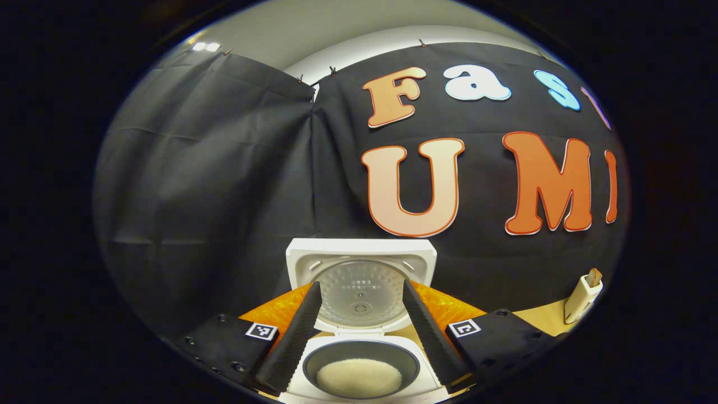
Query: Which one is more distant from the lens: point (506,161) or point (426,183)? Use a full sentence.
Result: In terms of distance to the camera, between point (506,161) and point (426,183) the larger belongs to point (426,183).
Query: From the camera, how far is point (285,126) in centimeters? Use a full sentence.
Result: From the look of it, point (285,126) is 72.3 cm from the camera.
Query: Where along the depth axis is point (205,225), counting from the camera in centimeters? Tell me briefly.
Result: The image puts point (205,225) at a depth of 41.6 cm.
